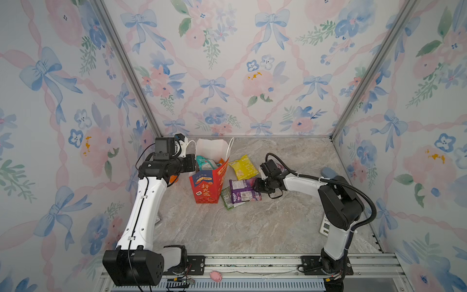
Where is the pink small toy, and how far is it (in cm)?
(217, 276), 71.2 cm
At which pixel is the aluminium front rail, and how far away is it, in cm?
(279, 272), 73.8 cm
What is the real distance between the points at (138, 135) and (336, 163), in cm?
117.0
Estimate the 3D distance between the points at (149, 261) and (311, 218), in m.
0.747
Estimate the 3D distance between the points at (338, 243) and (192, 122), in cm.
99.0
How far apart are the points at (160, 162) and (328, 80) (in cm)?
93.6
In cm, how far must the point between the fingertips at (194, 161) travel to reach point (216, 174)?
10.9
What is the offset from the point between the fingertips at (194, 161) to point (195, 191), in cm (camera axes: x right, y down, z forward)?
-1.0, 14.1, 4.8
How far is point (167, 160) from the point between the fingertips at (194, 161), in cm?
21.7
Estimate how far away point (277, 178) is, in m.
0.728
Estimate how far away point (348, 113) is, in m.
1.085
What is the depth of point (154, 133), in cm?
120.4
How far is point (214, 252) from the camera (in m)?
0.793
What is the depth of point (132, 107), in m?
0.967
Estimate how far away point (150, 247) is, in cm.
41.7
